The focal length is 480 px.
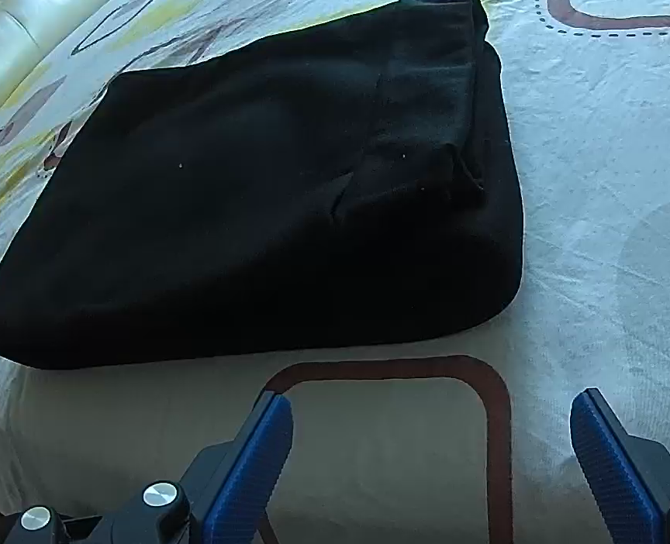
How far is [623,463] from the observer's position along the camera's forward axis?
0.074m

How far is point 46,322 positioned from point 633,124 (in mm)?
300

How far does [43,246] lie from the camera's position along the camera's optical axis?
239mm

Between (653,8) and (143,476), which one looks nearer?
(143,476)

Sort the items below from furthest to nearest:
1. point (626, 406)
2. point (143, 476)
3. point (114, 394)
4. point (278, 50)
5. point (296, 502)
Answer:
point (278, 50)
point (114, 394)
point (143, 476)
point (296, 502)
point (626, 406)

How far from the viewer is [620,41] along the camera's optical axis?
0.742 ft

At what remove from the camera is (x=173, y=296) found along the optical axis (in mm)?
172

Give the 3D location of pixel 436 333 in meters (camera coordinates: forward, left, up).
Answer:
(0.164, -0.035, -0.022)

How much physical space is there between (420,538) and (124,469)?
0.447ft

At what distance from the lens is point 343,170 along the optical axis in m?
0.166

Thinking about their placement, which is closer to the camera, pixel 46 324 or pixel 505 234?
pixel 505 234

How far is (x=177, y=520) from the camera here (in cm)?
7.3

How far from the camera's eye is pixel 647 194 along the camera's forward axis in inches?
6.42

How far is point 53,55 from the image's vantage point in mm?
962

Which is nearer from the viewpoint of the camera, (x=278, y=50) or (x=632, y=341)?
(x=632, y=341)

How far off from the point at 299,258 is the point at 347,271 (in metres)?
0.016

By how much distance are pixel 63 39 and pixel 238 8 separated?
0.899 meters

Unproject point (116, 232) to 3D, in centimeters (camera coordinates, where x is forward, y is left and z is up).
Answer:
(21.2, 10.6, 1.9)

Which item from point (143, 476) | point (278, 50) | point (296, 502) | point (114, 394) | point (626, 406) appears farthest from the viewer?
point (278, 50)

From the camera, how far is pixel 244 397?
183mm

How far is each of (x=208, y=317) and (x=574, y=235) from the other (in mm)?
143

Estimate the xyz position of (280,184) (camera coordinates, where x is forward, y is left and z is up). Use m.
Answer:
(0.178, 0.021, 0.033)
